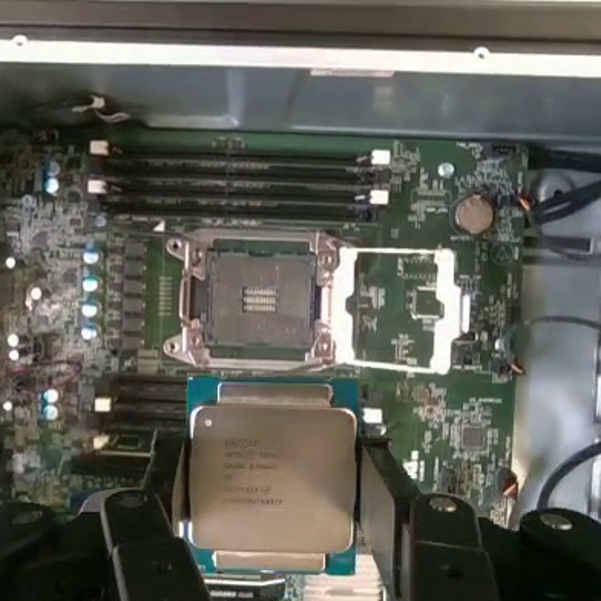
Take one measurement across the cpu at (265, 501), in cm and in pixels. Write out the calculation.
Real span: about 4.9 cm
Opposite edges: (264, 570), (267, 380)
Span in pixels = sqrt((267 - 264)^2 + (570 - 380)^2) = 190 px
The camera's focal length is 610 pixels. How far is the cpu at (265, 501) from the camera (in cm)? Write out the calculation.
Distance from the camera = focal length * real span / span in pixels = 610 * 4.9 / 190 = 15.7 cm
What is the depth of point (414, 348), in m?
0.334
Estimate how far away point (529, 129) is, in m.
0.309
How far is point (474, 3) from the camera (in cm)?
17.8
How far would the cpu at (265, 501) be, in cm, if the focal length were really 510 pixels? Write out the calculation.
Distance from the camera = focal length * real span / span in pixels = 510 * 4.9 / 190 = 13.2 cm
